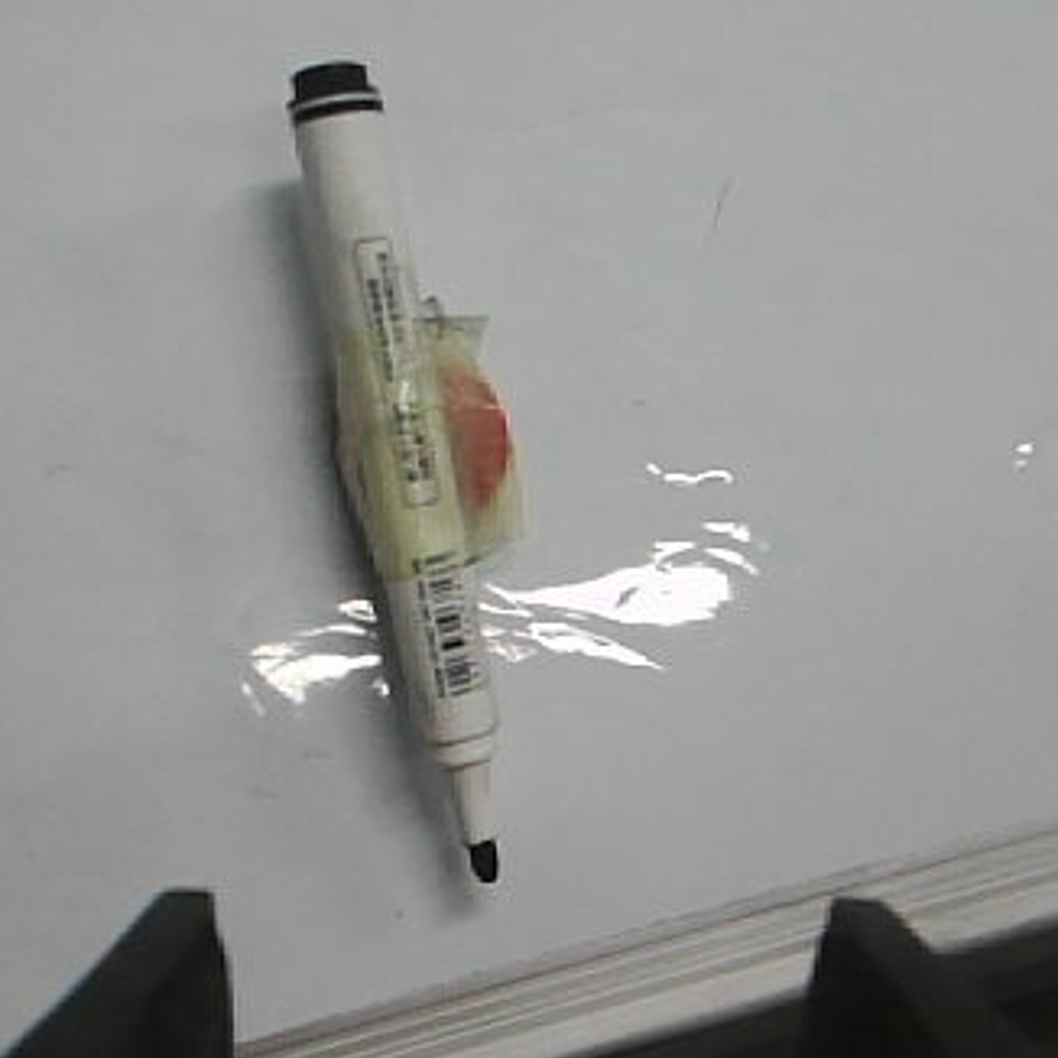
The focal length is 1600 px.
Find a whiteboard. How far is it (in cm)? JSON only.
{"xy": [1004, 258], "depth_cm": 31.3}
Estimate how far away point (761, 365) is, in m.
0.301
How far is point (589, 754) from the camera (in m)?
0.292
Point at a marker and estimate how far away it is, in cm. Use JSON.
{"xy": [391, 404], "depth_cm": 26.2}
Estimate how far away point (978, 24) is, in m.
0.311
